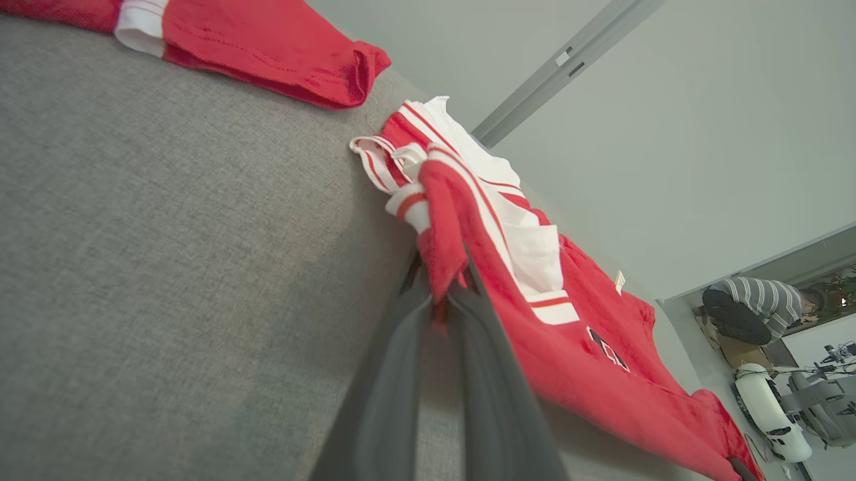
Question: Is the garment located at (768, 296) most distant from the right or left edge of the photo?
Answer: left

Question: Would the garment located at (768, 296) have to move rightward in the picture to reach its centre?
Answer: no

